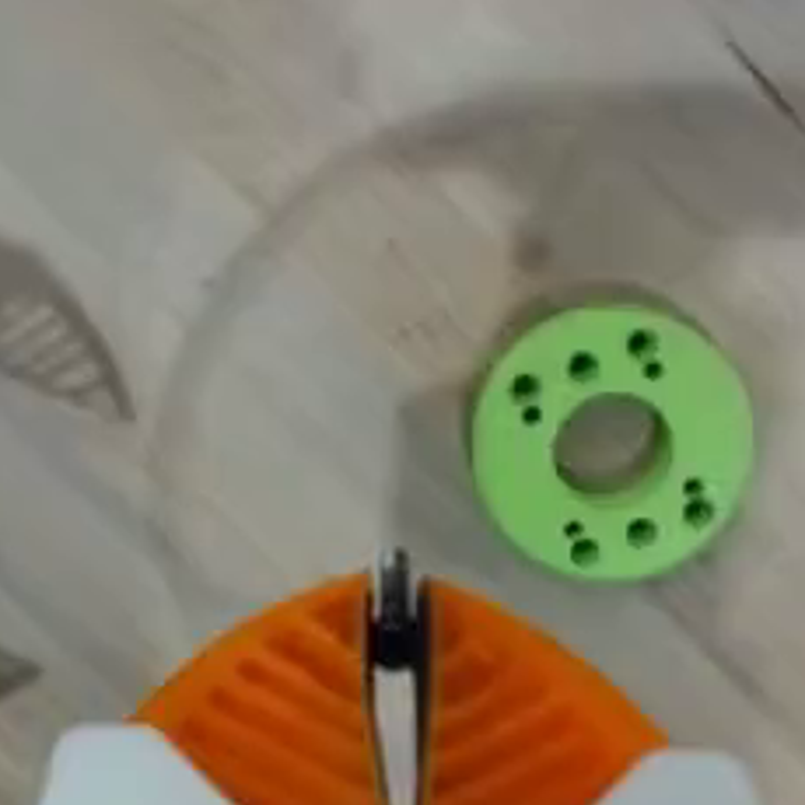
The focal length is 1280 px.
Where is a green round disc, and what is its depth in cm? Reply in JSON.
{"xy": [610, 439], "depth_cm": 42.1}
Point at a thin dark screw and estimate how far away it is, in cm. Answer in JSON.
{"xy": [390, 617], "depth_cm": 19.0}
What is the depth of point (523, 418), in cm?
40.8
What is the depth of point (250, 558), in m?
0.443
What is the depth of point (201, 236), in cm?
41.1
